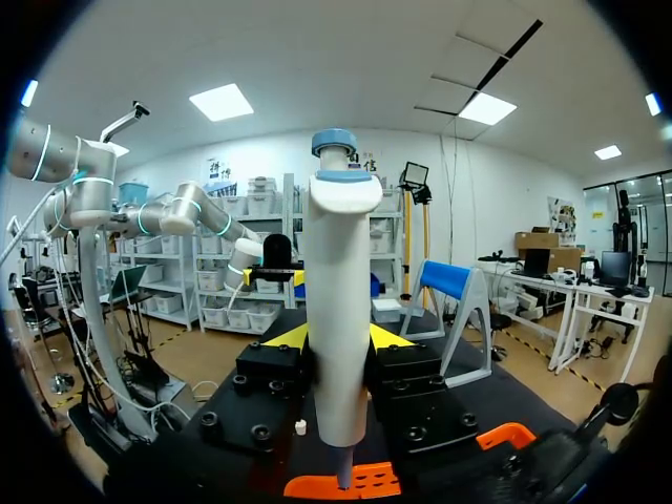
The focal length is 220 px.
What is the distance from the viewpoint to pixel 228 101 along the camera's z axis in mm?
1779

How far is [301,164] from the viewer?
8.903 feet

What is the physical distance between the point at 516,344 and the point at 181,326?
13.241 feet

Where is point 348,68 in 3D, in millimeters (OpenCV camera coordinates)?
(66, -1591, 1522)

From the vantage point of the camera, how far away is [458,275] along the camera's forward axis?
0.439m

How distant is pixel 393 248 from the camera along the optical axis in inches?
102.22

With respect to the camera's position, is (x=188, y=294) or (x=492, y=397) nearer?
(x=492, y=397)

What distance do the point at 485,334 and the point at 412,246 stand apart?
2363 mm

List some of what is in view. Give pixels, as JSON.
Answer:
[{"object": "pipette", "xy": [338, 263]}]

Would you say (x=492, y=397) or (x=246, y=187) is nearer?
(x=492, y=397)

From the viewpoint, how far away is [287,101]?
202.6 centimetres

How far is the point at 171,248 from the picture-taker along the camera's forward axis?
216.9 centimetres

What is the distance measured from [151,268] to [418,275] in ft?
11.237

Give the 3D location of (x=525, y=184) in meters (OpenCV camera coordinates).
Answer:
(3.174, -1.059, 2.707)

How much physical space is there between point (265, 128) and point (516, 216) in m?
4.002

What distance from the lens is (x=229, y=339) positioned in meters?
2.123

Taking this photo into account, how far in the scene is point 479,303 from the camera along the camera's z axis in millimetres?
375
